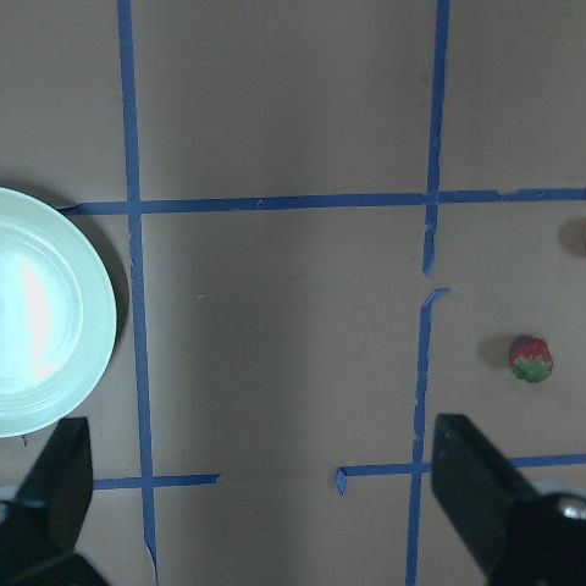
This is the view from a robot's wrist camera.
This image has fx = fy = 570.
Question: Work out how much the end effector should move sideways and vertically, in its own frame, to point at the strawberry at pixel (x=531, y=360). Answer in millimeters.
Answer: right: 235 millimeters; down: 80 millimeters

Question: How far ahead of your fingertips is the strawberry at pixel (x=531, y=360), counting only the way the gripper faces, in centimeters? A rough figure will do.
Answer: 30 centimeters

